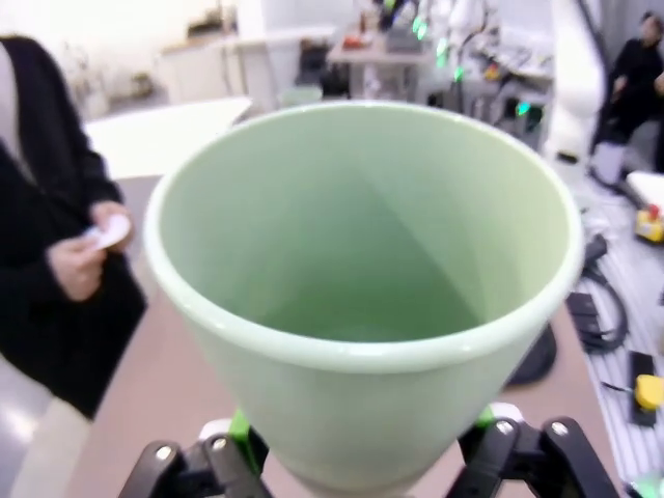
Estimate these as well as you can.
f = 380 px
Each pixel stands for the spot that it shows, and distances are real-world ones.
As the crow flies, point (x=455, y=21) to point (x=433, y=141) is 2.369 metres.
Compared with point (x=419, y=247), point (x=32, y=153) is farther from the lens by 0.316 metres.
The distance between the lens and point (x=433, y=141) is 0.099 metres.
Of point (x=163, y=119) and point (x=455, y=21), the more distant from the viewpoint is point (x=455, y=21).
